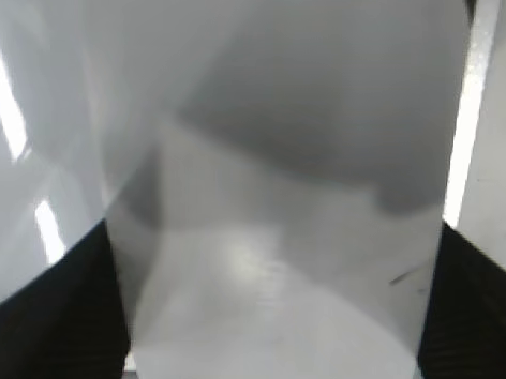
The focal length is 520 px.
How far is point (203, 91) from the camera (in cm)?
8.8
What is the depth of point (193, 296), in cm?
10.5
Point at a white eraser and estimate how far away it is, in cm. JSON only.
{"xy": [273, 108], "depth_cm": 8.9}
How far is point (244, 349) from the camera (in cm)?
11.0
